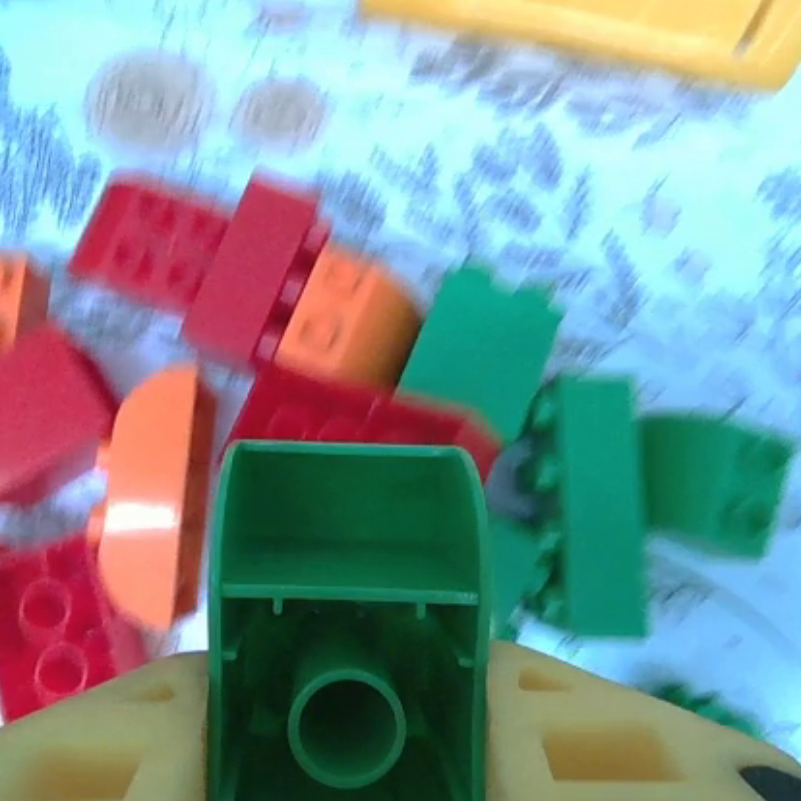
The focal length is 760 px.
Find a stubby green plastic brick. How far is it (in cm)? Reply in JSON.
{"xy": [482, 351], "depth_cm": 18.6}
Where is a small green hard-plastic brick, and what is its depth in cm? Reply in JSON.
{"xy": [714, 473], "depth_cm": 18.3}
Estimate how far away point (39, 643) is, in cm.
18.3
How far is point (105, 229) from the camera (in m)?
0.21
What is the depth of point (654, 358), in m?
0.22
